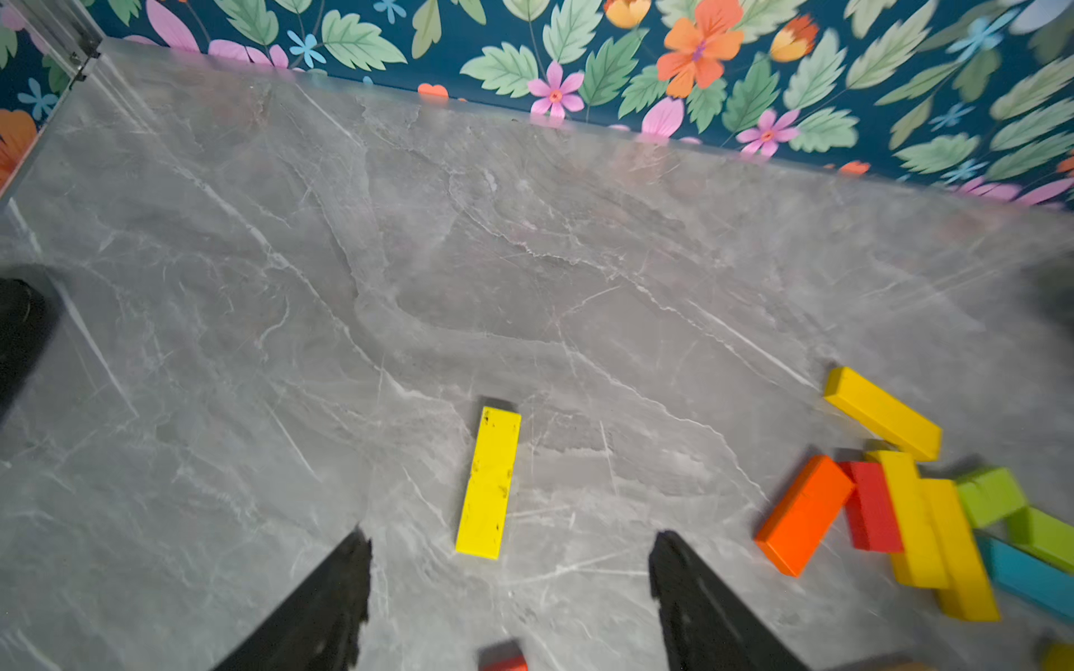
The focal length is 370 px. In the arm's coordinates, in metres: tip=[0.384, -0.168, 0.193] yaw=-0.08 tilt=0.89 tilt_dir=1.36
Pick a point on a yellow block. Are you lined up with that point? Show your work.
Yellow block: pixel (489, 483)
Going straight down, the gripper lands at: (480, 528)
Gap right in the image ~ 0.005 m
Gap up in the image ~ 0.026 m
Image right, in the arm's axes = (cos(yaw), sin(yaw)) = (cos(-0.08), sin(-0.08)) = (0.997, -0.080)
Image up, in the arm's axes = (-sin(yaw), cos(yaw)) = (0.080, 0.997)
Move = gap right * image right + gap up * image up = 0.005 * (0.997, -0.080) + 0.026 * (0.080, 0.997) = (0.007, 0.026) m
Target = tip + move = (0.384, -0.168) + (0.007, 0.026) = (0.391, -0.142) m
Distance to move = sqrt(0.007**2 + 0.026**2) = 0.027 m
Lined up (within 0.02 m)? 0.027 >= 0.02, so no
